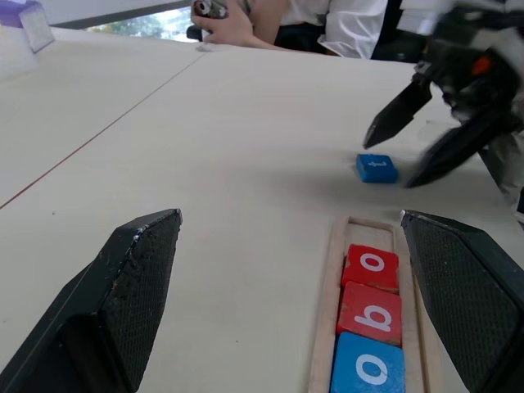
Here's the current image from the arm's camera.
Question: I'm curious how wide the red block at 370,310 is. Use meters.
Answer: 0.031 metres

